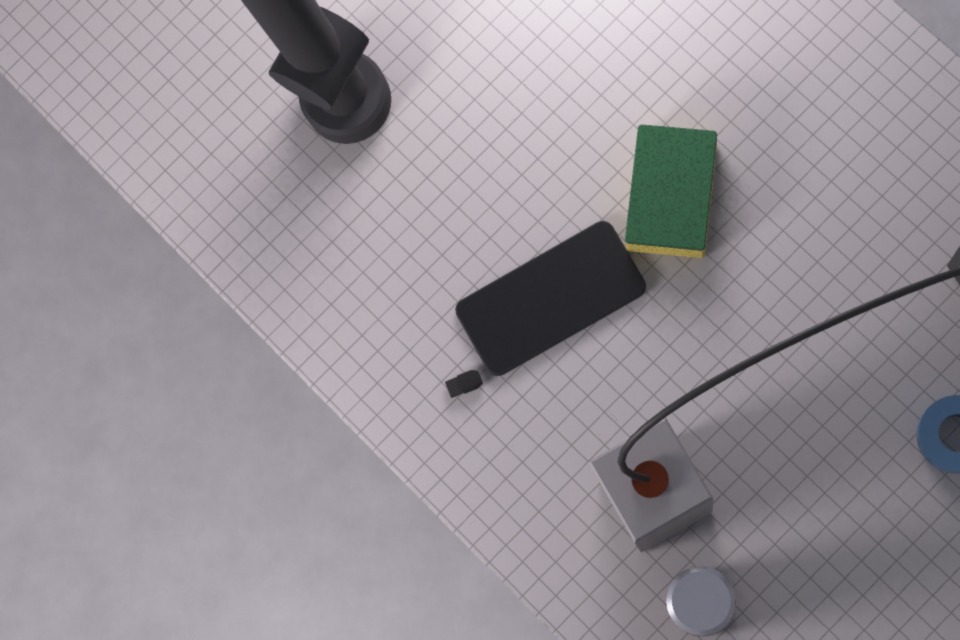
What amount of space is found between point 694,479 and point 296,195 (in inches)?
18.54

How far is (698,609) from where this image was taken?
1.36 metres

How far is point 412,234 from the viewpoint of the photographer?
158.0 cm

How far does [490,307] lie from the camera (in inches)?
61.04

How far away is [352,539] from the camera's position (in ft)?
7.90

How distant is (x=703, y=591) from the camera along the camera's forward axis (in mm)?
1361

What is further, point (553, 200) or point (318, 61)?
point (553, 200)

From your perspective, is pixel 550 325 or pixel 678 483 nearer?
pixel 678 483

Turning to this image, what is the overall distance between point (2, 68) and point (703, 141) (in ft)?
2.16

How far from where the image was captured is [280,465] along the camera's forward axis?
2.44 metres

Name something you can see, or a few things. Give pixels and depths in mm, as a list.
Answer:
- sponge (671, 191): 1520 mm
- can (701, 601): 1360 mm

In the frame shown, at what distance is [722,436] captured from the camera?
1.51 m

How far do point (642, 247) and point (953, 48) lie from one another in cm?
107.9

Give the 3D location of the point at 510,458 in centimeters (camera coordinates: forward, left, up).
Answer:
(153.3, -2.6, -12.0)

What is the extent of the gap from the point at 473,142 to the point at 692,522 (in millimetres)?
391

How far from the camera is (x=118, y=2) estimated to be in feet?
5.43

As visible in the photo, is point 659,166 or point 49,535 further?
point 49,535

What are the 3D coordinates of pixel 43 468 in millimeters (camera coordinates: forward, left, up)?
(2481, 612, -208)
